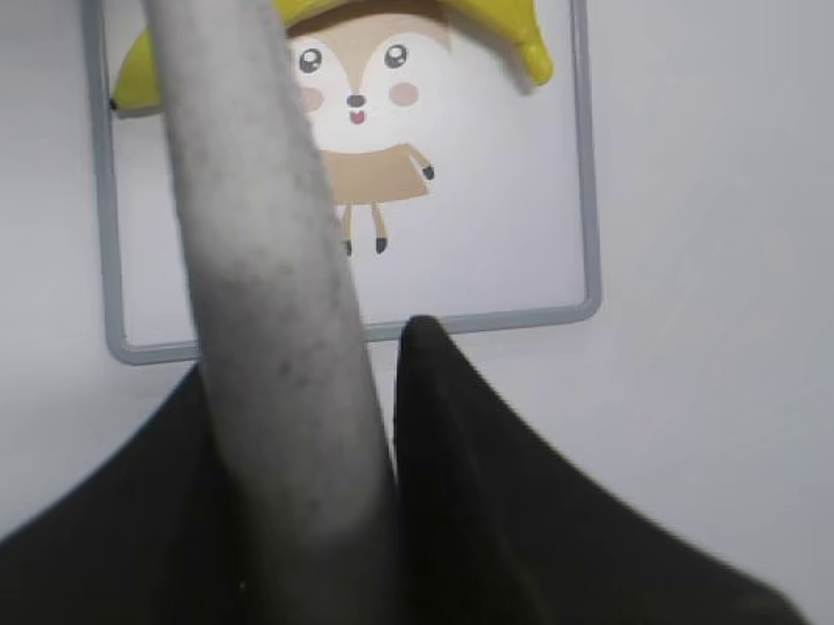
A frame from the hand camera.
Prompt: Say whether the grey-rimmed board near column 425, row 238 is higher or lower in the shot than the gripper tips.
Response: higher

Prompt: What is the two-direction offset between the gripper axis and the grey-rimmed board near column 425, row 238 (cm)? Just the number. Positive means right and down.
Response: [+4.6, +7.5]

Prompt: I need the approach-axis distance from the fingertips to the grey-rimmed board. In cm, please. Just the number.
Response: 20.8

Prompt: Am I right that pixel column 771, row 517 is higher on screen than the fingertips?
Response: no

